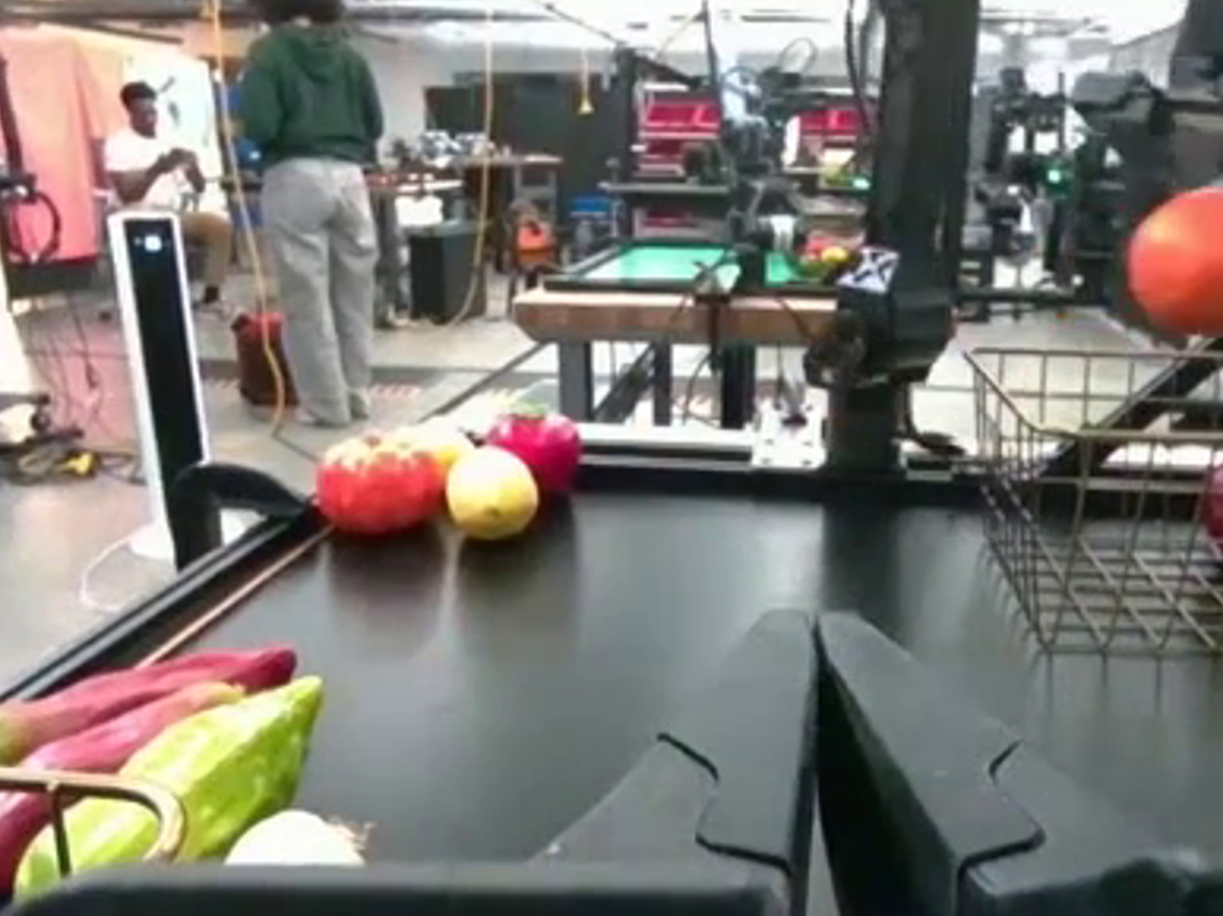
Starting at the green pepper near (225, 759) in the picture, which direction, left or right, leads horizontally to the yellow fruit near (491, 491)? right
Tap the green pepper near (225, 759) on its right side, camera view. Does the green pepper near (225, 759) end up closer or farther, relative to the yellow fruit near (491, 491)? farther
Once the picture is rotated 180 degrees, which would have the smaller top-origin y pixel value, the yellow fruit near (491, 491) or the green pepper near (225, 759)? the green pepper
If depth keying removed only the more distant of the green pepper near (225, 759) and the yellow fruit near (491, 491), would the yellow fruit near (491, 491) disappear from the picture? yes
